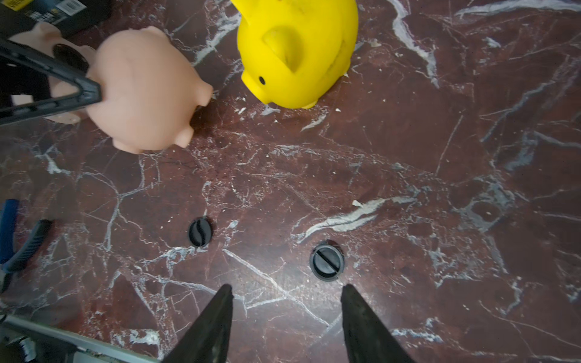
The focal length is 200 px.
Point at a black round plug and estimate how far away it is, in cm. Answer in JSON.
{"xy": [326, 262], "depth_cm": 21.7}
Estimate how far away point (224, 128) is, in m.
0.277
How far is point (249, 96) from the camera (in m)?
0.271
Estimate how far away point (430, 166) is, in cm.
20.4
